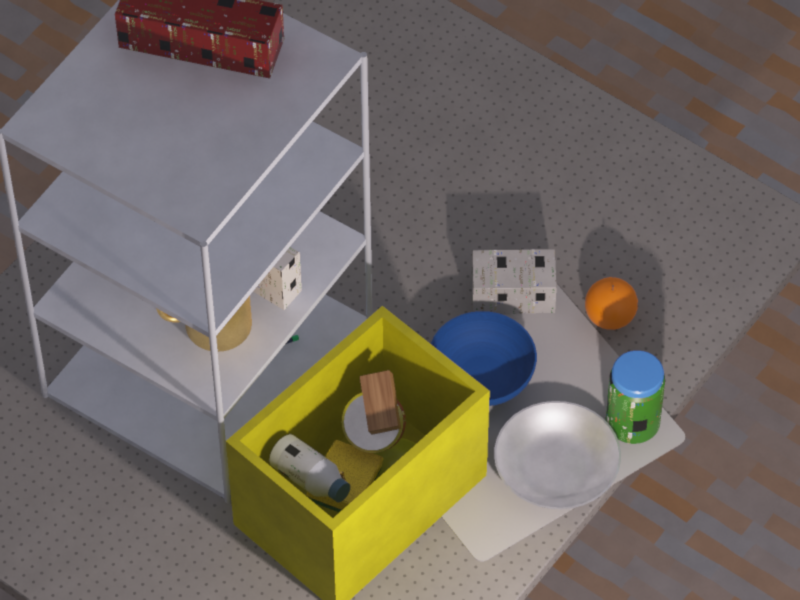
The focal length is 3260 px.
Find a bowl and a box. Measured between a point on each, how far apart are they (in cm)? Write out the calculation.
Bowl: at (557, 455), depth ~ 457.4 cm
Box: at (205, 32), depth ~ 412.8 cm
Gap in the image plane ~ 72.7 cm
Depth gap = 457.4 - 412.8 = 44.6 cm
Straight-line distance = sqrt(gap in the image plane**2 + depth gap**2) = sqrt(72.7**2 + 44.6**2) = 85.3 cm
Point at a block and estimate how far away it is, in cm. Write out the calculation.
Pixel: (380, 402)
Edges: (376, 373), (384, 431)
Apparent span = sqrt((384 - 376)**2 + (431 - 373)**2) = 59 px
Actual span ~ 8.2 cm
Distance from the camera = focal length * actual span / apparent span = 3260 * 8.2 / 59 = 453.1 cm
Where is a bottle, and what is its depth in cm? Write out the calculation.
Pixel: (308, 469)
Edges: (275, 445), (347, 495)
Apparent span = sqrt((347 - 275)**2 + (495 - 445)**2) = 88 px
Actual span ~ 12.1 cm
Distance from the camera = focal length * actual span / apparent span = 3260 * 12.1 / 88 = 448.2 cm
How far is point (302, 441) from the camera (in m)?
4.494
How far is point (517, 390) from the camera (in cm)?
458.1
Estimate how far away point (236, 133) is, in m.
4.125
